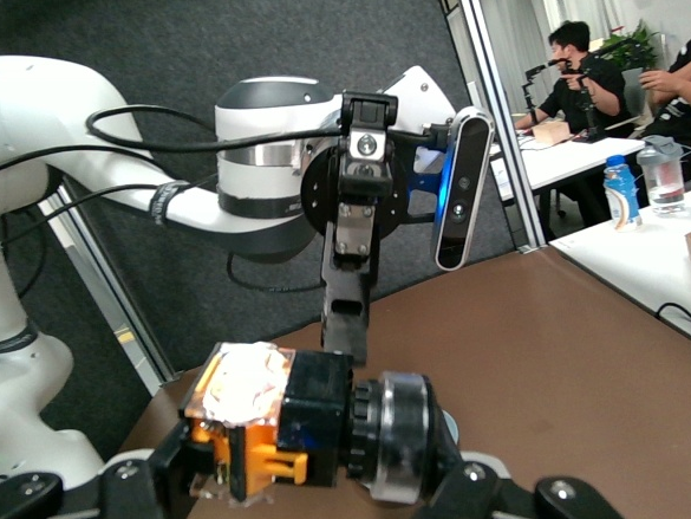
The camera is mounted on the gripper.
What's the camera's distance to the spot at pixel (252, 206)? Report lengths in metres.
It's roughly 0.372 metres from the lens.
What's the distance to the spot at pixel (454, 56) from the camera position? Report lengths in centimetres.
Approximately 124.5 centimetres.
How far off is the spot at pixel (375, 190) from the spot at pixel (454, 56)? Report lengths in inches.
Best guess: 45.0 inches.
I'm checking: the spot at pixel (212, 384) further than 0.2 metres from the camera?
No
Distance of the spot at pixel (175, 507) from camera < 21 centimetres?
Yes
